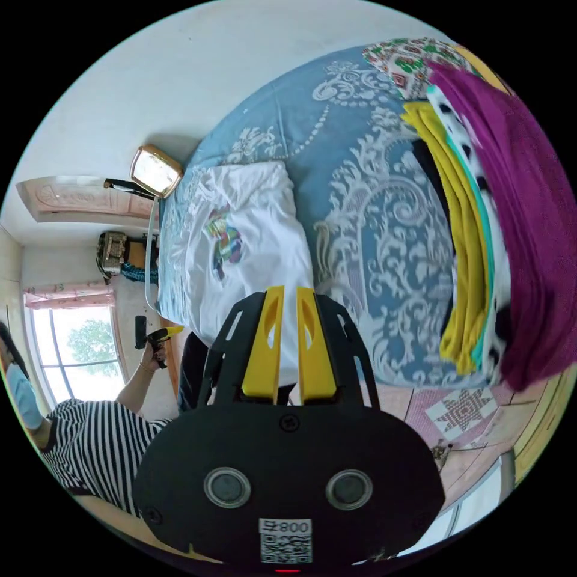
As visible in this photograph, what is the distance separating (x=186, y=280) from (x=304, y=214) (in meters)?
0.570

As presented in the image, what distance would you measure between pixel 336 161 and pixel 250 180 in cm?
24.4

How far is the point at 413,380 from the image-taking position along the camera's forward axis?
186mm

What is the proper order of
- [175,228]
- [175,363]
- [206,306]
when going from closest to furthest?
[206,306] → [175,228] → [175,363]

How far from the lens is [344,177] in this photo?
0.242 metres

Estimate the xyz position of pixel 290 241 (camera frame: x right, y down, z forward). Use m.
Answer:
(-0.001, -0.096, 0.300)

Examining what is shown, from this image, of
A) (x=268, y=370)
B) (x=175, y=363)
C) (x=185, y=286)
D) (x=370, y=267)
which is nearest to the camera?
(x=268, y=370)

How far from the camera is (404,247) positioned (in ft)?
0.647

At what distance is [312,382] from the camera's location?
0.205 ft

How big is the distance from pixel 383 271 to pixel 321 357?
7.75 inches

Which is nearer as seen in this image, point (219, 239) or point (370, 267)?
point (370, 267)

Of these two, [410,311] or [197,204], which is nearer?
[410,311]

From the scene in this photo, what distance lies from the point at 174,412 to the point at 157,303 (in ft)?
11.562

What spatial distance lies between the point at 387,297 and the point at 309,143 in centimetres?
35.1

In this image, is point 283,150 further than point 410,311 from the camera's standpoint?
Yes

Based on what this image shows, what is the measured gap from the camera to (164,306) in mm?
895

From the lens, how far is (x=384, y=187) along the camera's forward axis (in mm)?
204

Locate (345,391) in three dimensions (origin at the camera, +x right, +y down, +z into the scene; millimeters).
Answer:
(22, 39, 58)

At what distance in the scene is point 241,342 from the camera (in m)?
0.077

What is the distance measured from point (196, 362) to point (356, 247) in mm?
642

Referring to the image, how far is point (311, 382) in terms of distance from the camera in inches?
2.47

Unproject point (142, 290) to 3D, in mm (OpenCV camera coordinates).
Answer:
(-2727, -66, 2392)

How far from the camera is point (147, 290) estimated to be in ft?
3.080
